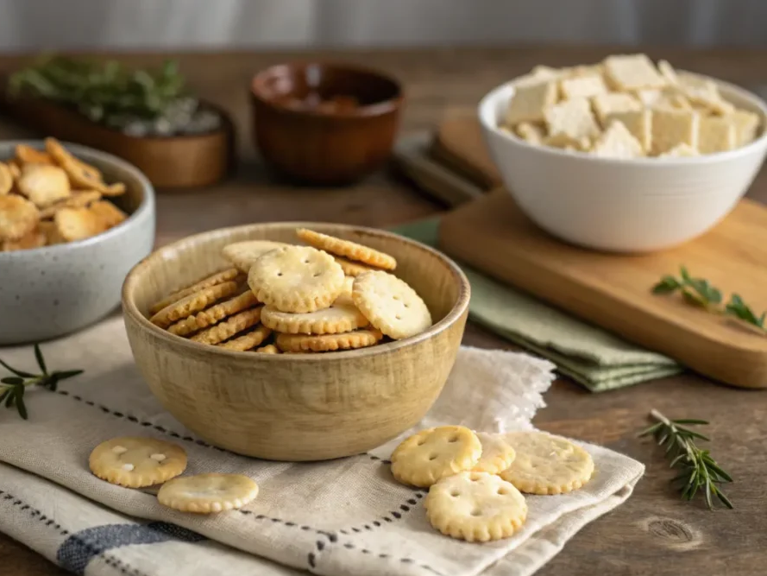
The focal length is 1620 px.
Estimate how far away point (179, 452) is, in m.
0.705
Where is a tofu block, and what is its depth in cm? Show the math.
Location: (631, 72)
Edges: (605, 67), (664, 79)
Span in the image = √((664 − 605)² + (79 − 67)²) = 60 px
Actual span ≈ 3.4 cm
Distance from the camera = focal length × actual span / span in the image = 1620 × 3.4 / 60 = 91.8 cm
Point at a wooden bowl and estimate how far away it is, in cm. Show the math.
Location: (295, 382)
Edges: (134, 353), (451, 361)
Span in the image = √((451 − 134)² + (361 − 353)²) = 317 px
Actual span ≈ 13.4 cm
Distance from the camera = focal length × actual span / span in the image = 1620 × 13.4 / 317 = 68.5 cm
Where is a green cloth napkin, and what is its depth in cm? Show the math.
Location: (553, 331)
Edges: (392, 230), (667, 376)
Span in the image = √((667 − 392)² + (376 − 230)²) = 311 px
Actual span ≈ 15.8 cm
Distance from the camera = focal length × actual span / span in the image = 1620 × 15.8 / 311 = 82.3 cm
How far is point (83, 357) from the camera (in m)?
0.797
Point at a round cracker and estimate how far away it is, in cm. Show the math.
Location: (328, 341)
Edges: (276, 344), (383, 336)
Span in the image = √((383 − 276)² + (344 − 336)²) = 107 px
Actual span ≈ 4.5 cm
Distance from the camera = focal length × actual span / span in the image = 1620 × 4.5 / 107 = 68.1 cm
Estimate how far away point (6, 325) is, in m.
0.794
